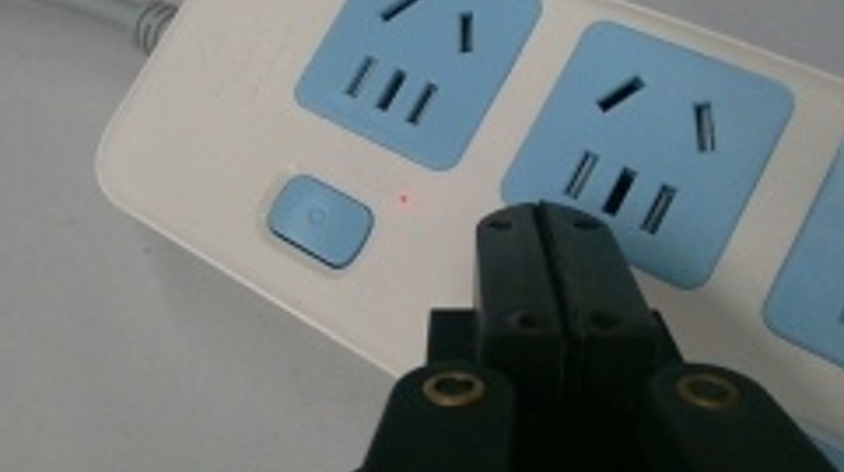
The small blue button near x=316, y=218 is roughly 0.012 metres across.
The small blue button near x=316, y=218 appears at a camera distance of 0.126 metres.
